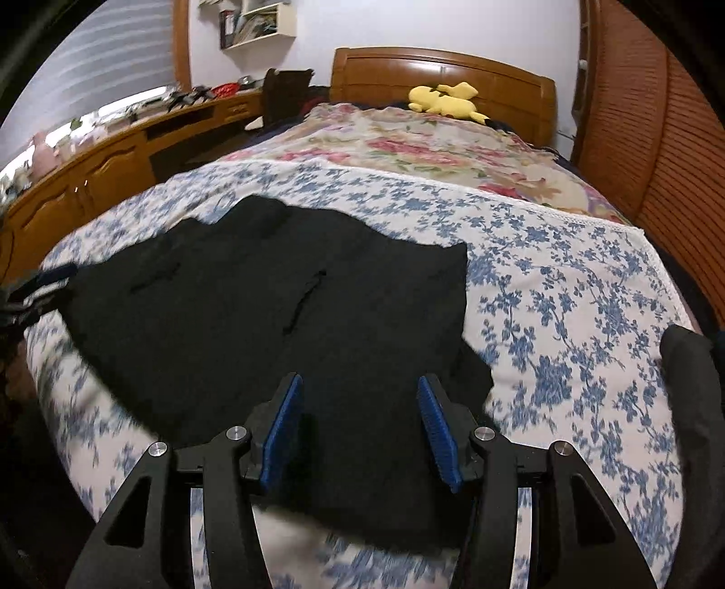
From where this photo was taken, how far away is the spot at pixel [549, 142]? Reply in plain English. The depth of the spot at pixel [549, 142] is 47.9in.
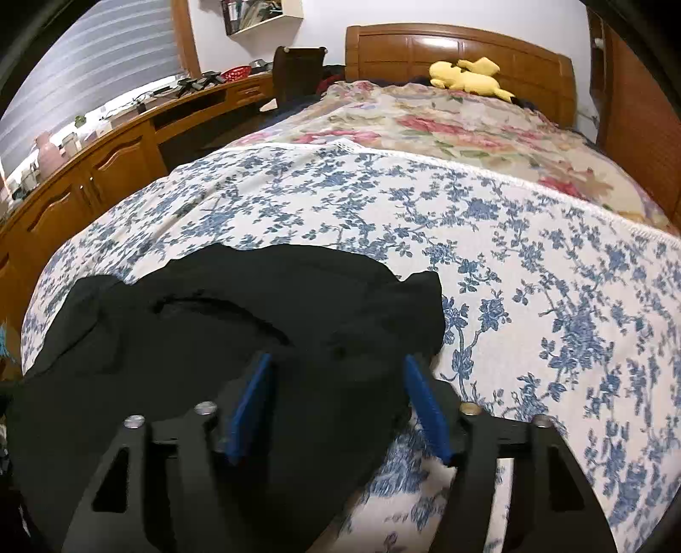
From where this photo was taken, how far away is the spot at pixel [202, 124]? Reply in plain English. The depth of the spot at pixel [202, 124] is 41.5in.
